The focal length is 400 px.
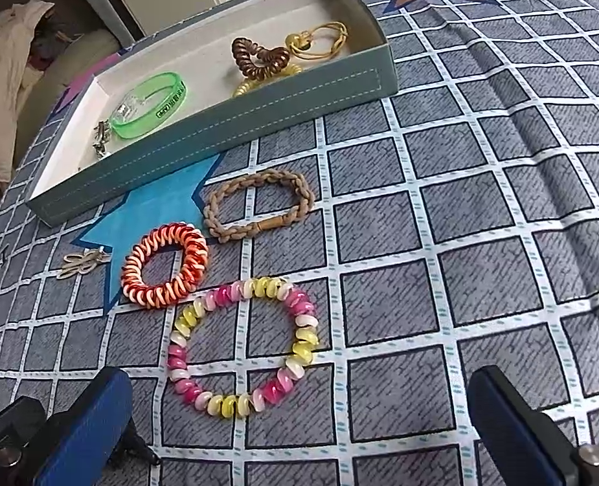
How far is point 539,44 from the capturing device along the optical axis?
220mm

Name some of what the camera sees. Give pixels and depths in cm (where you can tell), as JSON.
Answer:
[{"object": "green bangle", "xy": [151, 104]}, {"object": "brown coil tie", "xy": [259, 57]}, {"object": "pink-yellow coil tie", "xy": [245, 348]}, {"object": "grey-blue tray", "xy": [206, 133], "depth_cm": 23.9}, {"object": "orange coil tie", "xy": [166, 272]}, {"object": "braided band", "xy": [258, 204]}]

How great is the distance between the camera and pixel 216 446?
14.5cm

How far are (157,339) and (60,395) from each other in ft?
0.256

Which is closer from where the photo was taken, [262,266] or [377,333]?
[377,333]

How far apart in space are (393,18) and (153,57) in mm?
258

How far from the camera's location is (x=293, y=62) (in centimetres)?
28.3

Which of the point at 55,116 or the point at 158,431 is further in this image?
the point at 55,116

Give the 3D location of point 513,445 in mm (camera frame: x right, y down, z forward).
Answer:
(50, 46, 74)

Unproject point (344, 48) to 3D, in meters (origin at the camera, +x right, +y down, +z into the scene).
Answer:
(0.034, -0.147, 0.275)

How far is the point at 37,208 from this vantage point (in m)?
0.268

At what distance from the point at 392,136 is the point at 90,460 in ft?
0.658

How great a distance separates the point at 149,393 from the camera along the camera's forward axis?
0.170 m

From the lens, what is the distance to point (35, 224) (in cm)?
30.7

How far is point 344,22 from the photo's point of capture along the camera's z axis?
0.304 meters

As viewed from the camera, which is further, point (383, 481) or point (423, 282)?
point (423, 282)

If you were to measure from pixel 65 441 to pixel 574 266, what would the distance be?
181 mm

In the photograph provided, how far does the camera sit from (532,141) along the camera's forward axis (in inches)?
6.91
